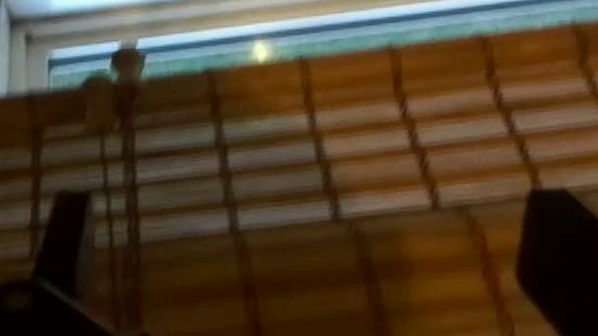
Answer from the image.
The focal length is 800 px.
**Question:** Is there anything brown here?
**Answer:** Yes, the slatted blind.

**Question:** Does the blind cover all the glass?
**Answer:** No, a strip of glass is left uncovered at the top.

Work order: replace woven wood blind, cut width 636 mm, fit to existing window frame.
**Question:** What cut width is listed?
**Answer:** The listed cut width is 636 mm.

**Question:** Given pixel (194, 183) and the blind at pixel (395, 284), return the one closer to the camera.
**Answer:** The blind at pixel (395, 284)

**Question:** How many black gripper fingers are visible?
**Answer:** Two

